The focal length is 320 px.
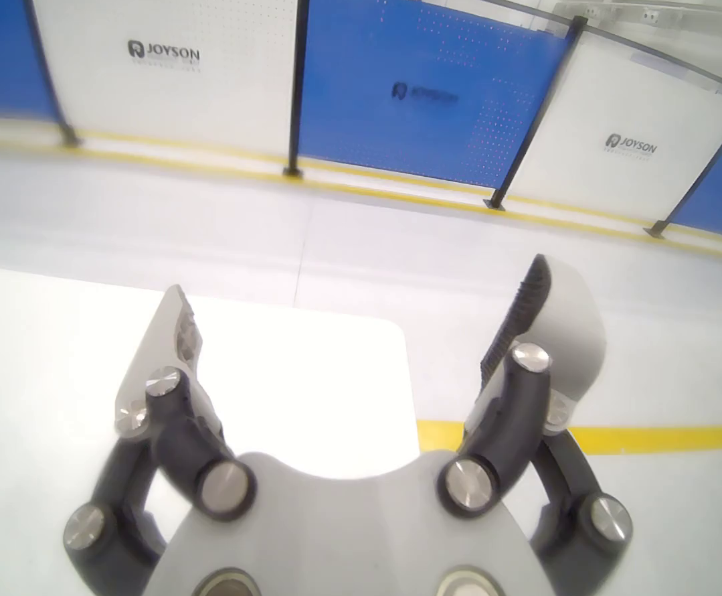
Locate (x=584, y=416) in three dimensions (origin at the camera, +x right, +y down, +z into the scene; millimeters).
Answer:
(825, 440, 1204)

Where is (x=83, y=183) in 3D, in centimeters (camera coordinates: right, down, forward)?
(-148.8, -60.4, 160.7)

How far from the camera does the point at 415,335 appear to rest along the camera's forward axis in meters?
1.32

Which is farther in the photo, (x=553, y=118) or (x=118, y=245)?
(x=553, y=118)

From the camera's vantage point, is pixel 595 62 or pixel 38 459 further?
pixel 595 62

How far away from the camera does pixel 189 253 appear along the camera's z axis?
1411 millimetres

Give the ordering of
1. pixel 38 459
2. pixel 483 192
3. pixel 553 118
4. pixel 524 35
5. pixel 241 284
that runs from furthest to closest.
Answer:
1. pixel 483 192
2. pixel 553 118
3. pixel 524 35
4. pixel 241 284
5. pixel 38 459

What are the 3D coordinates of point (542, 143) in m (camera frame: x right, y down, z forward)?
(1.170, -0.989, 1.969)

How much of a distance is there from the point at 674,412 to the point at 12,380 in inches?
77.18

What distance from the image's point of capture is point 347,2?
1.44 meters

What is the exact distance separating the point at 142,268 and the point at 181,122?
1114 mm

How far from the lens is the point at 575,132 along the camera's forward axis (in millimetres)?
1918

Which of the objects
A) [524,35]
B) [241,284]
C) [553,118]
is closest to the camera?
[241,284]

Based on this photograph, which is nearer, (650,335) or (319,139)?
(650,335)

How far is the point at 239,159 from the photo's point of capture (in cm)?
200.2

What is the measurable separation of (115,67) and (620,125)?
10.047 ft

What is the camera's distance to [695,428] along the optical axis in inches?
49.28

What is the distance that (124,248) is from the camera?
1.37 m

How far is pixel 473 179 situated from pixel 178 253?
1844mm

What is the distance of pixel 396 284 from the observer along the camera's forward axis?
4.927ft

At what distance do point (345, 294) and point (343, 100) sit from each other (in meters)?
1.18

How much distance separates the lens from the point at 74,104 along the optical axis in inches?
68.88

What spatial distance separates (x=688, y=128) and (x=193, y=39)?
307.9cm
